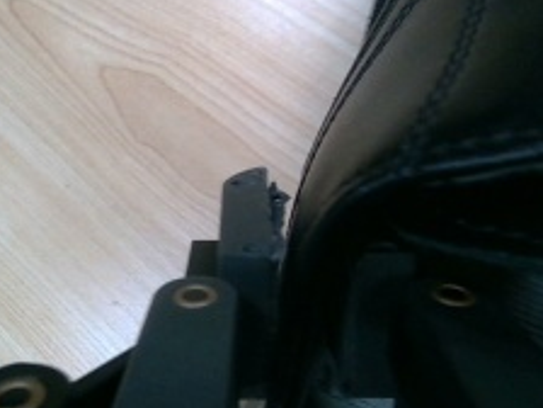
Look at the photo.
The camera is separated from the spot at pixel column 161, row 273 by 18 centimetres.
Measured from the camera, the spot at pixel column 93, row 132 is 19 centimetres away.
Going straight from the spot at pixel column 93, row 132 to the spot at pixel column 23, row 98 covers 4 centimetres.
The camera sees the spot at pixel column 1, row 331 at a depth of 20 centimetres.
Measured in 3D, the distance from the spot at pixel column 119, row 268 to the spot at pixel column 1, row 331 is 6 centimetres.
